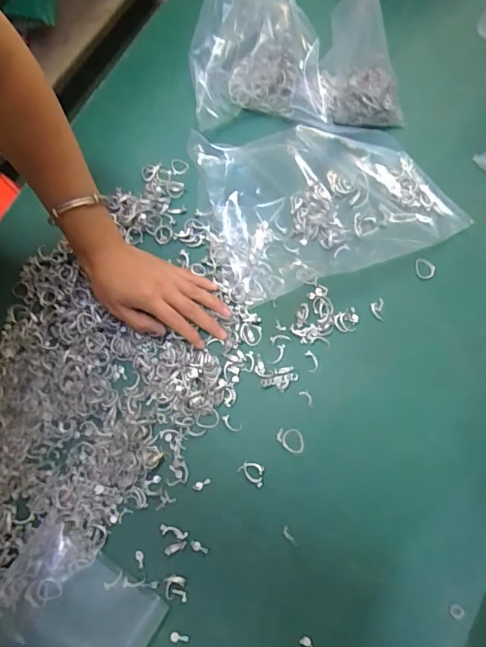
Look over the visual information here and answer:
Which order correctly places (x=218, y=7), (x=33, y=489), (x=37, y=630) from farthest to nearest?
1. (x=218, y=7)
2. (x=33, y=489)
3. (x=37, y=630)

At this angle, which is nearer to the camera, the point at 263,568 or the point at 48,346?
the point at 263,568

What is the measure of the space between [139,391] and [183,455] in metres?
0.08

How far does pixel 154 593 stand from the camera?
0.44 meters

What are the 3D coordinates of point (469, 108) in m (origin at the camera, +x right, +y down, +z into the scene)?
(0.276, -0.263, 0.582)

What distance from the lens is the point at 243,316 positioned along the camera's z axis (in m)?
0.51

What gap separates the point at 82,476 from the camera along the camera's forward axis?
0.47 meters

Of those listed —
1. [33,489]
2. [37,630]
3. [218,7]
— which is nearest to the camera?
[37,630]

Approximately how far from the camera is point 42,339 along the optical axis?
50.2cm

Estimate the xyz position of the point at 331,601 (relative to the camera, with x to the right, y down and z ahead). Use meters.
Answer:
(0.079, 0.251, 0.438)

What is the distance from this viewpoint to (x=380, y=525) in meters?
0.46

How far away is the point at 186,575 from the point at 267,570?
0.07 m

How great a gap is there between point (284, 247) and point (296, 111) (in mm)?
174

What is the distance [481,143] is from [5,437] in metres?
0.61

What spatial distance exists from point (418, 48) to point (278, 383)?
0.49 metres

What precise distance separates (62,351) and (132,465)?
139 millimetres

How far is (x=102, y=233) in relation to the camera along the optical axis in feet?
1.57

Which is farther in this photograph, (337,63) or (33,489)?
(337,63)

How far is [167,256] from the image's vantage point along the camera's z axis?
0.53 metres

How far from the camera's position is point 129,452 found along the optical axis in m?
0.47

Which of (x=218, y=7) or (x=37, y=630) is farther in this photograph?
(x=218, y=7)

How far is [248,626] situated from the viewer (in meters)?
0.43

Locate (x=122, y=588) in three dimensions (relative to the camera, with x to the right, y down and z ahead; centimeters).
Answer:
(-11.0, 24.0, 43.7)
